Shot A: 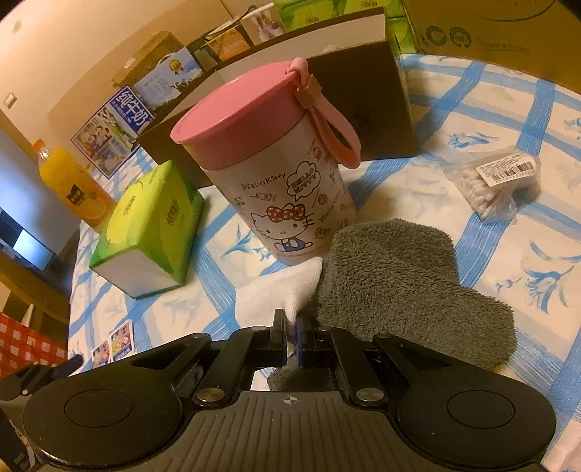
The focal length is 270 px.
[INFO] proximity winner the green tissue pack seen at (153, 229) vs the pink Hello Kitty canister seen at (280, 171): pink Hello Kitty canister
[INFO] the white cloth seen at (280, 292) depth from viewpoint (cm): 16.3
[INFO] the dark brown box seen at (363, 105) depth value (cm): 20.3
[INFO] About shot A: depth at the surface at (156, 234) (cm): 24.7
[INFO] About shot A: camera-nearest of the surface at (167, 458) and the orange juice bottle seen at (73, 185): surface at (167, 458)
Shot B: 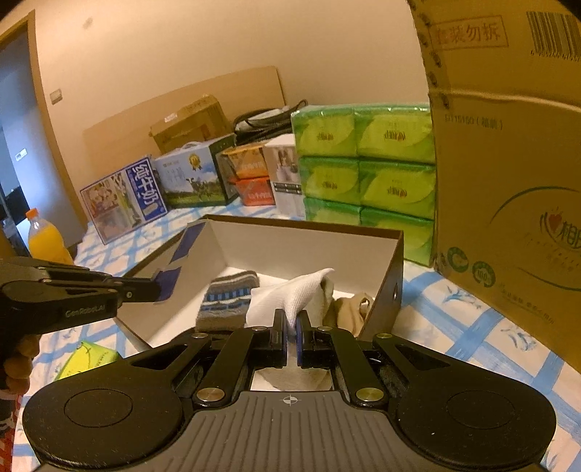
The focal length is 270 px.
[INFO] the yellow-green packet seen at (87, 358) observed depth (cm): 26.1
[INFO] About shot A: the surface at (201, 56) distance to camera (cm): 65.2
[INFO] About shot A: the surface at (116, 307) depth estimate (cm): 31.7
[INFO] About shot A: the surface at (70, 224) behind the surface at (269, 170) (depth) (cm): 207.6
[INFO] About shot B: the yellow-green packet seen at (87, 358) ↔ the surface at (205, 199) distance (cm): 66.3
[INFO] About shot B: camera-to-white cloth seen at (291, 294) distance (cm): 15.4
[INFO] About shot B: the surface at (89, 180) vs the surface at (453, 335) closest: surface at (453, 335)
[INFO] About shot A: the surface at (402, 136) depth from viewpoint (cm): 21.8
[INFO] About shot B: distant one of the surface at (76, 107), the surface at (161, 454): surface at (76, 107)
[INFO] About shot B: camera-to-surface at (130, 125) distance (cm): 130.3
